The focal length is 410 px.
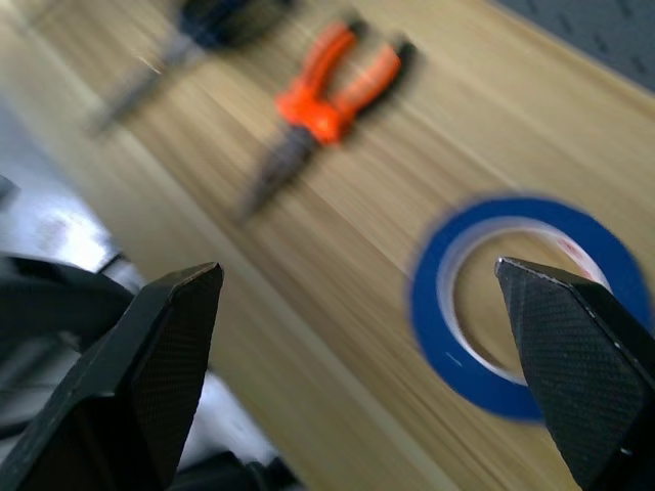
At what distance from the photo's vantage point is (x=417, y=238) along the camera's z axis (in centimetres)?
22.2

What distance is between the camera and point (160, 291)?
0.249 feet

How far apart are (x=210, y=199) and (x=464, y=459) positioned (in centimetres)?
19.8

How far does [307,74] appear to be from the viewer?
25.7cm

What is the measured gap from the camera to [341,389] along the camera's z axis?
205 mm

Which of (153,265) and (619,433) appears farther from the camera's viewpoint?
(153,265)

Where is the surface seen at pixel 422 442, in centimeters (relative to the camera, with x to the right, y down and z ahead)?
(4.9, 9.5, 19.1)

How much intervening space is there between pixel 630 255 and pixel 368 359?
0.142 meters

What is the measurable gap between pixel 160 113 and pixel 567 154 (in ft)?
0.850

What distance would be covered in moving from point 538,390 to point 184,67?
0.966 feet

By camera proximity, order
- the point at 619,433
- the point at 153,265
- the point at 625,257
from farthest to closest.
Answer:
the point at 153,265 → the point at 625,257 → the point at 619,433

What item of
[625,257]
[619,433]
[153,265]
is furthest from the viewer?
[153,265]

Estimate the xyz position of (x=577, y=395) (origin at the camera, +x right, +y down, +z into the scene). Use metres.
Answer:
(0.046, 0.027, 0.071)

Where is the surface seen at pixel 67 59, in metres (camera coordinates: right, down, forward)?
(-0.196, -0.143, 0.307)

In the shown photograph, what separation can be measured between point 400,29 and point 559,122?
0.390 feet

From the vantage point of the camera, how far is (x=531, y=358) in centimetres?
8.7

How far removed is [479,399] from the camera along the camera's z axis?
0.633 feet

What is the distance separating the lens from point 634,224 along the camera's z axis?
0.668ft

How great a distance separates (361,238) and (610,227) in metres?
0.129

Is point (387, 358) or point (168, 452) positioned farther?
point (387, 358)

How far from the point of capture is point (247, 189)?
24.8 cm

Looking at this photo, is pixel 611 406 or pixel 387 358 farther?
pixel 387 358

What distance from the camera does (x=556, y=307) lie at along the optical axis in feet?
0.256
